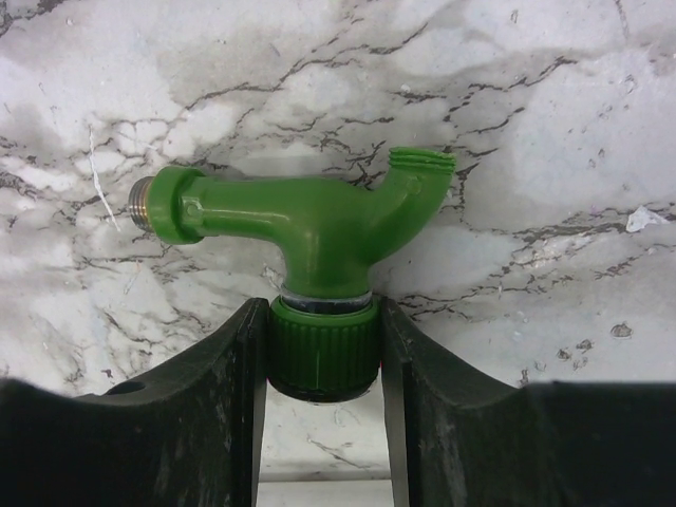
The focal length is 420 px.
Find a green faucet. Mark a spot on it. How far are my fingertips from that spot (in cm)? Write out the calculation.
Where the fingertips would meet: at (325, 310), depth ≈ 14.9 cm
Green faucet: at (334, 227), depth ≈ 12.1 cm
Forward = object depth - fingertip depth = 12.1 - 14.9 = -2.8 cm
Right of the fingertips ≈ 0.4 cm
Down from the fingertips ≈ -2.8 cm
Distance = √(forward² + right² + down²) = √((-2.8)² + 0.4² + (-2.8)²) = 4.0 cm
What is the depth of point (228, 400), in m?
0.082
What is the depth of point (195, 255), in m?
0.168
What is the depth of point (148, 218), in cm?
13.4
